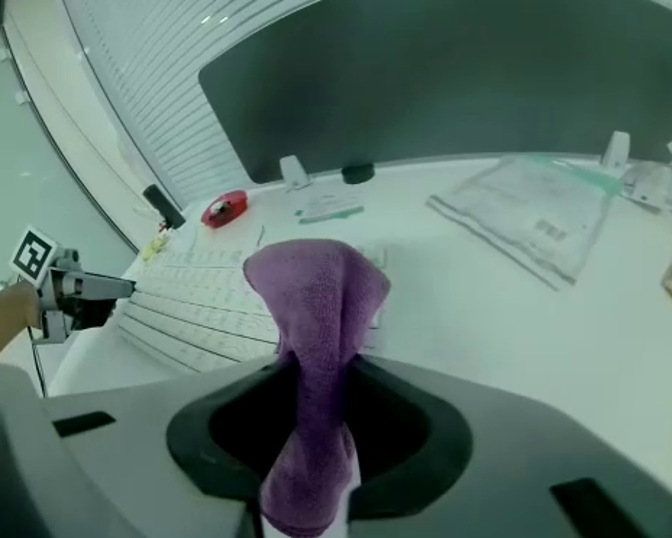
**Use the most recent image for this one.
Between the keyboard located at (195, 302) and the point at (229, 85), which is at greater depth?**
The point at (229, 85).

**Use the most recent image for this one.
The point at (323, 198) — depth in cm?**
Approximately 32.0 centimetres.

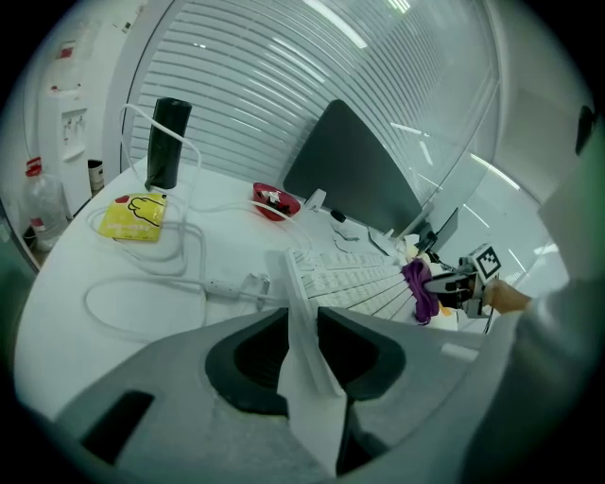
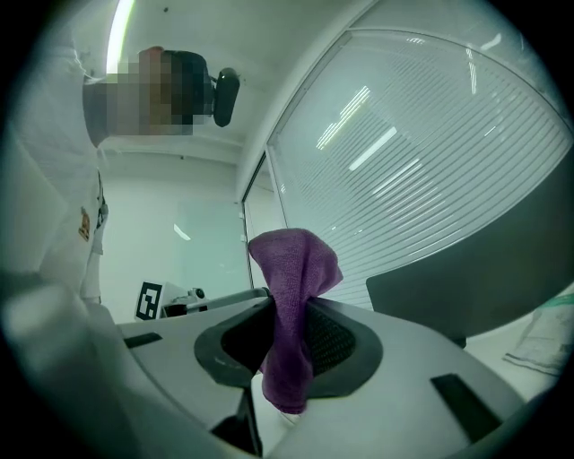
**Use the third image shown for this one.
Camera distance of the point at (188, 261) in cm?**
It's about 129.6 centimetres away.

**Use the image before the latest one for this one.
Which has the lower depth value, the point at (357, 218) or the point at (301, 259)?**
The nearer one is the point at (301, 259).

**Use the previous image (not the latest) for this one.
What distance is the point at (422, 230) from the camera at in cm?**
Maybe 99.7 centimetres.

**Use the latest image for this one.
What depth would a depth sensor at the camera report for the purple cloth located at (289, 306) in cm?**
I'd say 9.5 centimetres.

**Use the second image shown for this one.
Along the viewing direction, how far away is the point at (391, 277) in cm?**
Estimated at 23.6 centimetres.

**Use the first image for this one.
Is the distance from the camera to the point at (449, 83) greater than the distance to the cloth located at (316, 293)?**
yes

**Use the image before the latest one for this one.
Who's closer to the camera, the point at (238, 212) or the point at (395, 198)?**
The point at (238, 212) is the nearer one.

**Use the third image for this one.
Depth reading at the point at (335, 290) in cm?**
Close to 54.7 centimetres.

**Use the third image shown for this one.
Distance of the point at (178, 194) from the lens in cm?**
Close to 158.7 centimetres.

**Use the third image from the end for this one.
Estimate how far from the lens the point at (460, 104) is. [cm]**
The point at (460, 104) sits about 22.0 centimetres away.

